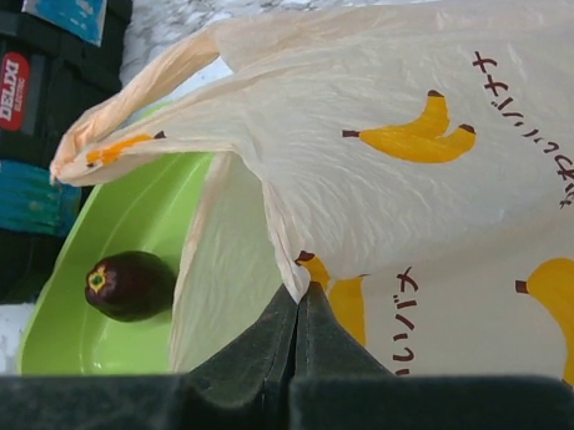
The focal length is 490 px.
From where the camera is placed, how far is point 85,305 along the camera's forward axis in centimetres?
55.8

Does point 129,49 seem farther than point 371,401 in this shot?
Yes

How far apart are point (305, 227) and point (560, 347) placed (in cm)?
11.9

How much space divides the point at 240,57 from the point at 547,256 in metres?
0.16

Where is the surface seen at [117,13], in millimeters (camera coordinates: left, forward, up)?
(209, 628, 251)

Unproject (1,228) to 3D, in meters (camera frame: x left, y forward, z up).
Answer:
(0.269, 0.480, -0.013)

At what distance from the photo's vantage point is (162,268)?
51.6 cm

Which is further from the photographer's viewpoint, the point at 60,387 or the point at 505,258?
the point at 505,258

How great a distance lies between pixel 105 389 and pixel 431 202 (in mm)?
156

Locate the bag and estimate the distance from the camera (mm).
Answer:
(482,212), 177 mm

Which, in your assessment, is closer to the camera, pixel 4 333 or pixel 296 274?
pixel 296 274

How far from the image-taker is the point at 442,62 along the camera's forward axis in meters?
0.21

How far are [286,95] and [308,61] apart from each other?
0.072ft

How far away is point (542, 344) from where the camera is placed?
186mm

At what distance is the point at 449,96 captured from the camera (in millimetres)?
203

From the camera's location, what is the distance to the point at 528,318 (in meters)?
0.19

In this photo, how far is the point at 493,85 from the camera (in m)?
0.21

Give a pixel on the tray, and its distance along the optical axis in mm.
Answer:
[107,357], 566 mm

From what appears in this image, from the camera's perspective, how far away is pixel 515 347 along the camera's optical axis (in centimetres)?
18.2
